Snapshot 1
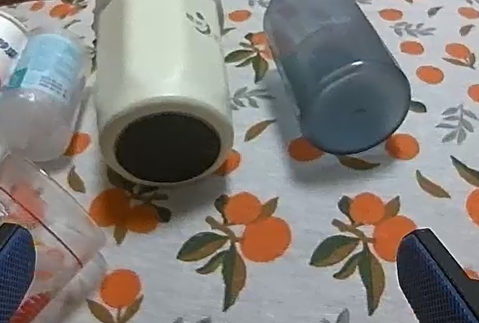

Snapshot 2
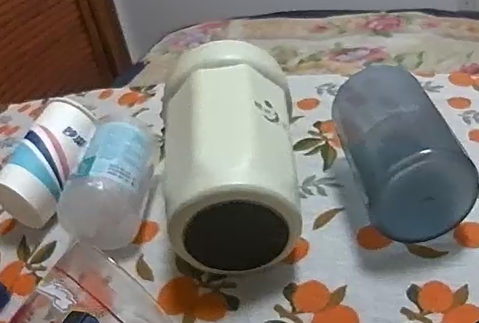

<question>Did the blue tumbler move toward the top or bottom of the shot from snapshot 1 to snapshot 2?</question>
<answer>Bottom.</answer>
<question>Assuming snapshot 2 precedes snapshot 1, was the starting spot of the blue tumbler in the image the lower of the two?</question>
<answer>Yes.</answer>
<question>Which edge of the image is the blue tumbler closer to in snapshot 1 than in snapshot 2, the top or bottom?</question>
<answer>Top.</answer>
